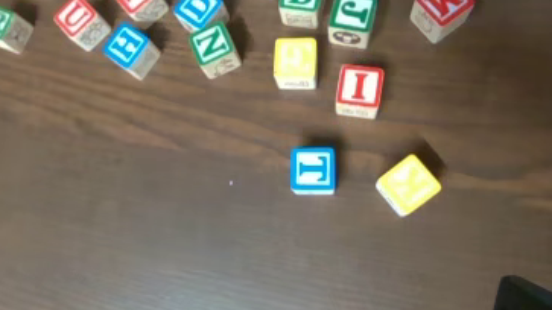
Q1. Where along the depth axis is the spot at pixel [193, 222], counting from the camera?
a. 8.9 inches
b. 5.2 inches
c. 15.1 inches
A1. c

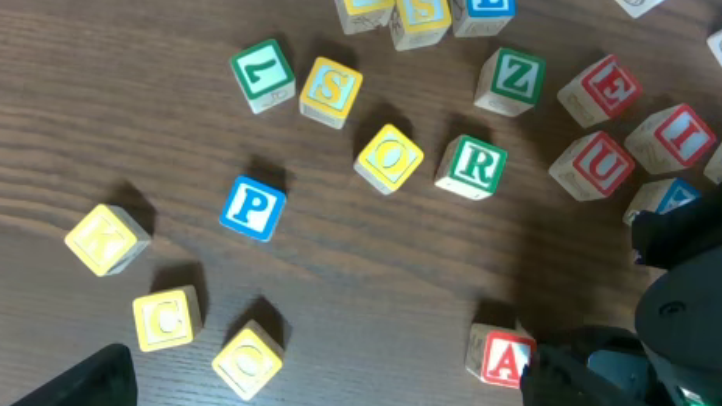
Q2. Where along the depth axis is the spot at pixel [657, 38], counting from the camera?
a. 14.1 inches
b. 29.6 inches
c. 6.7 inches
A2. a

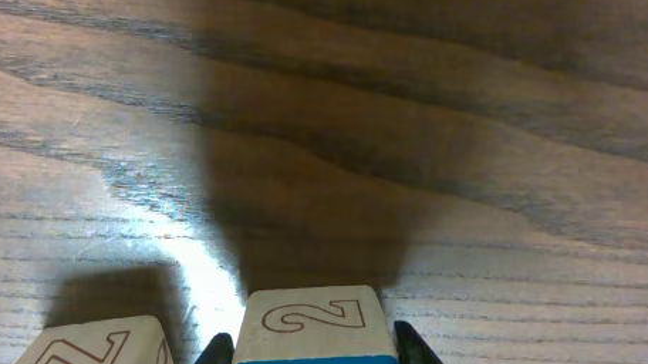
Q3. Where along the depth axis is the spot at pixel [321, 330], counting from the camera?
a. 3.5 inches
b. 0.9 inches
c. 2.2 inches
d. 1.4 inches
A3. a

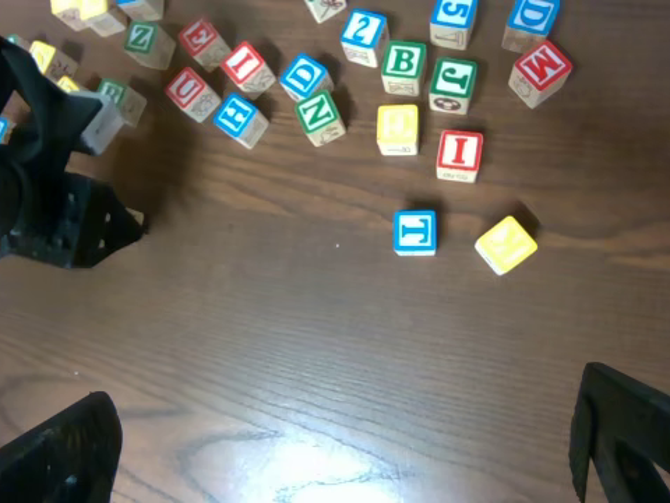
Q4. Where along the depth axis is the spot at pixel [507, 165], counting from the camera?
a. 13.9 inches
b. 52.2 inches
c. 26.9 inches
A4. a

